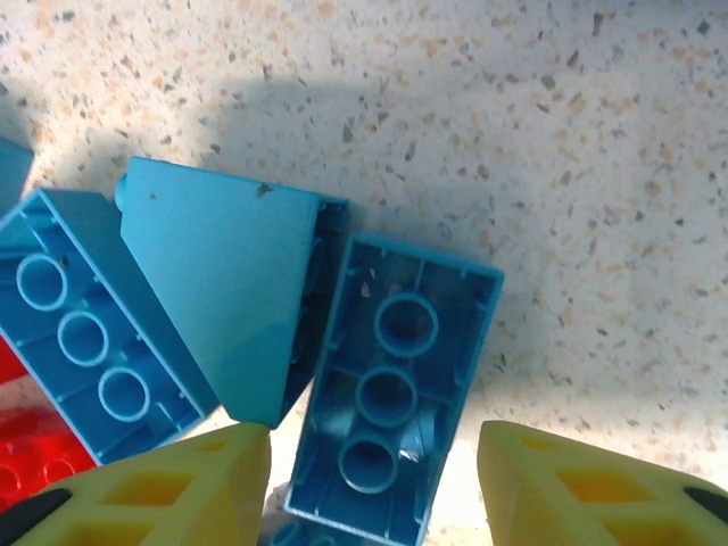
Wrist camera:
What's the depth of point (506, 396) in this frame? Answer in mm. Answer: 112mm
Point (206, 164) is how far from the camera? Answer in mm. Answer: 116mm
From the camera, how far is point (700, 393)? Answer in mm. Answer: 105mm
